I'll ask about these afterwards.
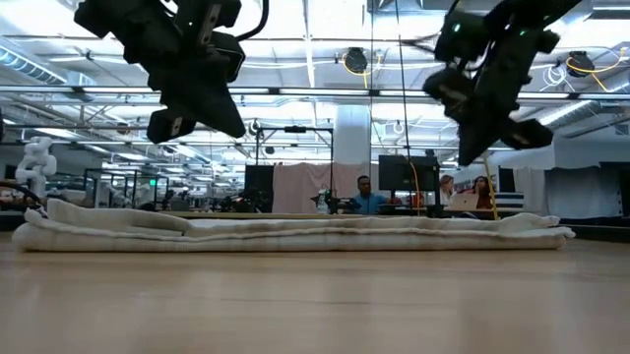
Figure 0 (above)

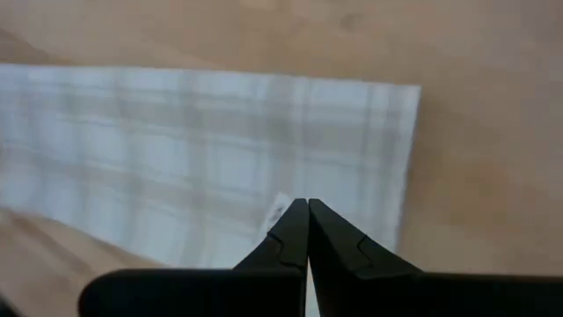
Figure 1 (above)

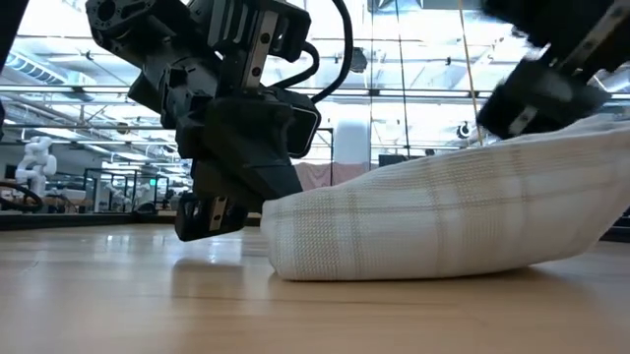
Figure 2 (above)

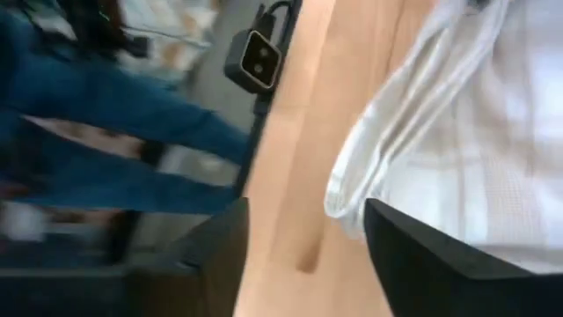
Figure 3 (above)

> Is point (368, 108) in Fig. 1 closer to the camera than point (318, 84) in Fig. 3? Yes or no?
Yes.
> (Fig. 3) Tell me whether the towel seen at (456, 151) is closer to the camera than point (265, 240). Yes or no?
Yes.
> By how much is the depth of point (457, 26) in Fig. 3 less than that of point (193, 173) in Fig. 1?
0.081 meters.
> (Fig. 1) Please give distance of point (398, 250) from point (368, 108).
0.099 meters.
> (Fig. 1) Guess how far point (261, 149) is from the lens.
0.221 meters.
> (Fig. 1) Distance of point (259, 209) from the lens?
0.234 meters.
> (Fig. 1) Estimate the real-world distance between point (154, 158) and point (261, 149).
0.119 meters.
